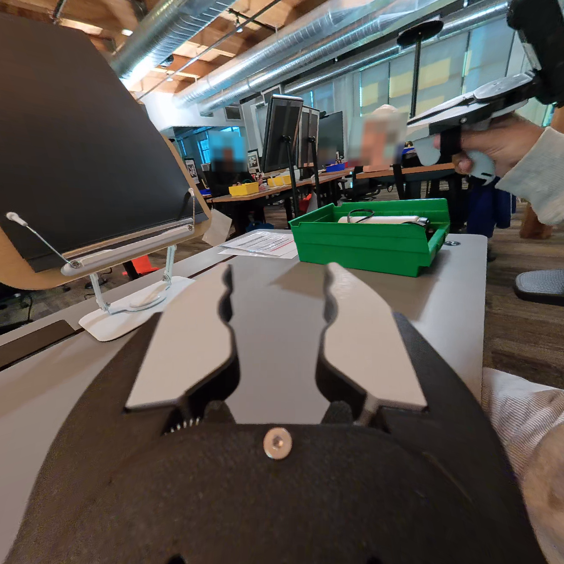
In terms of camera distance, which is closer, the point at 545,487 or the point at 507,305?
the point at 545,487

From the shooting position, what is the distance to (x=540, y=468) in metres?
0.196

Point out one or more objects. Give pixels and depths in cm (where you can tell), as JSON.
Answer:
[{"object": "grey table", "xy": [451, 293], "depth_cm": 37.5}, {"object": "white cylinder", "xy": [378, 219]}, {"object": "green bin", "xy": [363, 247], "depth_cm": 46.6}, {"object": "black board", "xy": [76, 137], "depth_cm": 38.9}, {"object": "black cable", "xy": [361, 212]}]

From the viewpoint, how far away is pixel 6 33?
1.268 feet

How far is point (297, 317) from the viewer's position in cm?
38.0

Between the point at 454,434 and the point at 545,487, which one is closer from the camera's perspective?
the point at 454,434

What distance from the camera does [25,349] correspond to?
16.59 inches

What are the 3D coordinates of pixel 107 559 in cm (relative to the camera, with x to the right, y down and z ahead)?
(-2.7, 4.3, 3.7)

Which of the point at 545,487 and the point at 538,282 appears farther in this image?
the point at 538,282

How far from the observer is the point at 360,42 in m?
4.274

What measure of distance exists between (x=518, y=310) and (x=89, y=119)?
198.1 centimetres

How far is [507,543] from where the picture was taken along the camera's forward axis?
4.1cm

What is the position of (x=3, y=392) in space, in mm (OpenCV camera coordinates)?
(-385, 153, 328)

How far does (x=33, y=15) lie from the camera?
2986 mm

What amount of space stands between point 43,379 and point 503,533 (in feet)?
1.617

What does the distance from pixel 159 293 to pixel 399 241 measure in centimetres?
49.9

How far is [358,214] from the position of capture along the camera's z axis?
644 millimetres

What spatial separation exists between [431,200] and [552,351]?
3.846 ft
